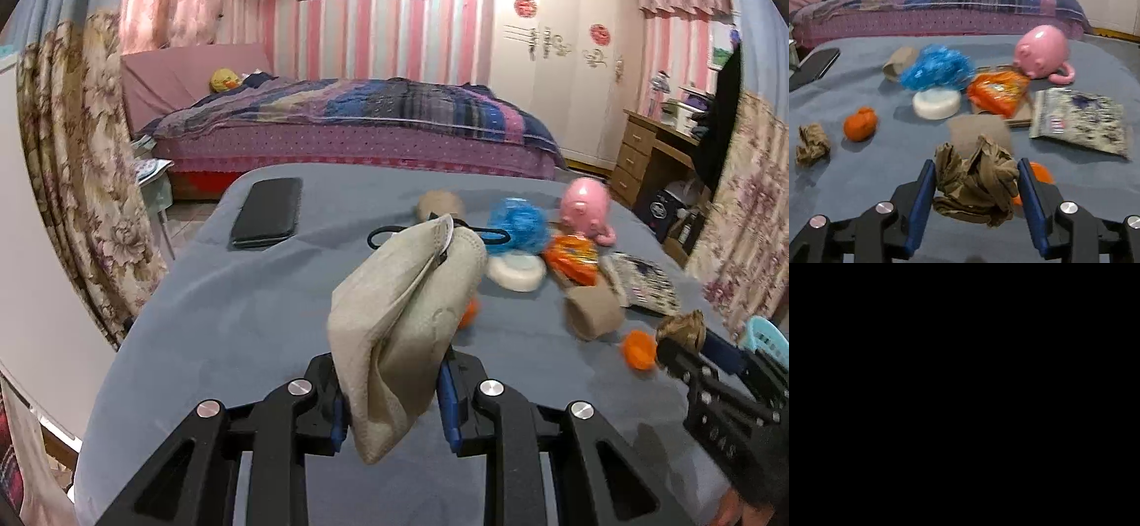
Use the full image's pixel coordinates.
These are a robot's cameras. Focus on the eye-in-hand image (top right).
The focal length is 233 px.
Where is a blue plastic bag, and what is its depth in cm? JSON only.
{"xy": [937, 69], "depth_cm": 27.1}
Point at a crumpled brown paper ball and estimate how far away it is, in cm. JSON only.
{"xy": [811, 145], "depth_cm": 19.0}
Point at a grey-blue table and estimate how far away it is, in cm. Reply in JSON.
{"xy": [1106, 188], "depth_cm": 17.9}
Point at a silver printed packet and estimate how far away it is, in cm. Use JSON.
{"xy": [1082, 122], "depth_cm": 23.1}
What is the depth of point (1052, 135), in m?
0.22
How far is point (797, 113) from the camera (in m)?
0.28
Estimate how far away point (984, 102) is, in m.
0.28
